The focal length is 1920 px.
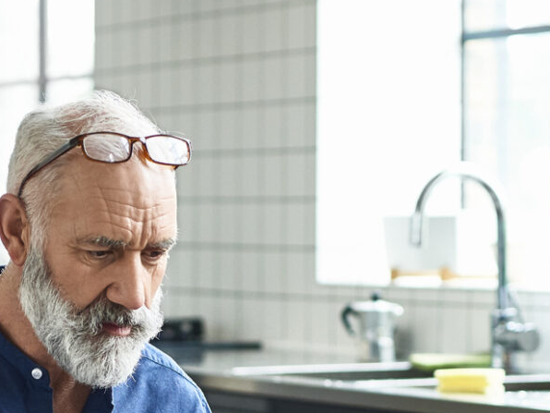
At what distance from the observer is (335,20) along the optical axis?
438cm

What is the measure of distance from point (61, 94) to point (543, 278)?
2000 millimetres

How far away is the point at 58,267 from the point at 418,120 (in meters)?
2.44

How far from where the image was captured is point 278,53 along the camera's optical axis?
14.8 ft

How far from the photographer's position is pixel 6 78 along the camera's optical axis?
5989mm

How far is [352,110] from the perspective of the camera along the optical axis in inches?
173

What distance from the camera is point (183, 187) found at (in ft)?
15.9

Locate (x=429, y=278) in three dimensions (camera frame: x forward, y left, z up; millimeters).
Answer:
(4163, -331, -155)

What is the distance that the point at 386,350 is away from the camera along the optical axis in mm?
4082

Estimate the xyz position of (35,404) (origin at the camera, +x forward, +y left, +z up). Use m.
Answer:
(2.10, 0.26, -0.22)

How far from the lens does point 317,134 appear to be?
4375 mm

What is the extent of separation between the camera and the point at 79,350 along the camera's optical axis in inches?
81.4

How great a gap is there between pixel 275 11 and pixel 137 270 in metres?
2.50

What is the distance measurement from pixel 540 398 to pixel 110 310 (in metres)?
1.27

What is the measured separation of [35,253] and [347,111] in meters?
2.34

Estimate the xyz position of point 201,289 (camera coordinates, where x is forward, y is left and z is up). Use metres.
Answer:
(4.82, 0.18, -0.21)

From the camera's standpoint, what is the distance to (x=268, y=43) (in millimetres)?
4543

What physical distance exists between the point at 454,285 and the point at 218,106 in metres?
0.92
